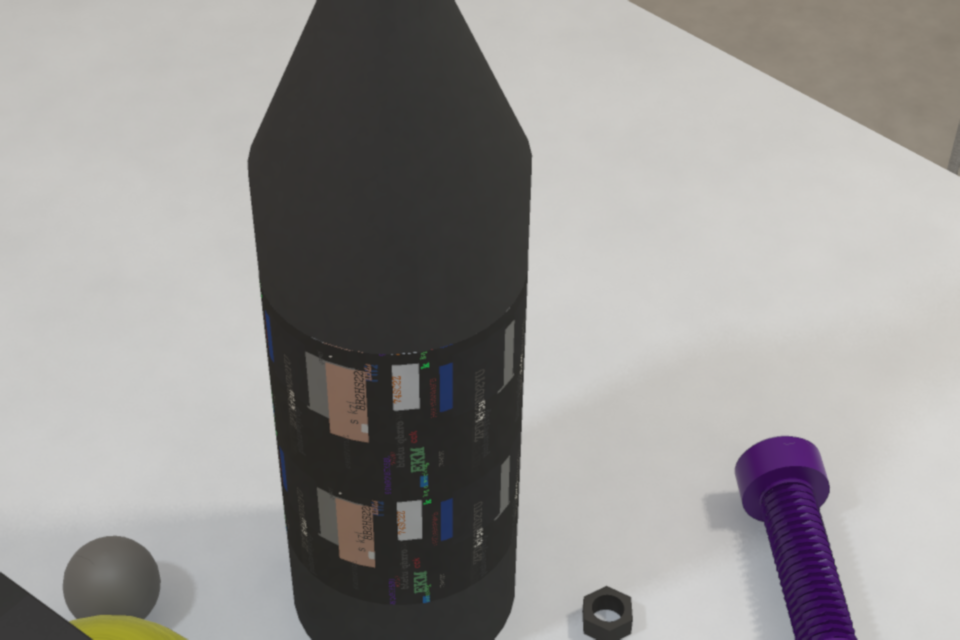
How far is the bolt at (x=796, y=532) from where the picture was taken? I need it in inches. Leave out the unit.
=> 23
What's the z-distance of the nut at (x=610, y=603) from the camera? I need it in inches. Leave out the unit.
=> 23
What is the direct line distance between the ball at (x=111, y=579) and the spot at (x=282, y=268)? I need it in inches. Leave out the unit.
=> 6
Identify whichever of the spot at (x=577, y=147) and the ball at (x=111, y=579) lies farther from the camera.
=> spot at (x=577, y=147)
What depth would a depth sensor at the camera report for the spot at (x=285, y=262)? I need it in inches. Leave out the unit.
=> 18
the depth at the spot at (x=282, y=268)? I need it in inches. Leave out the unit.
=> 18
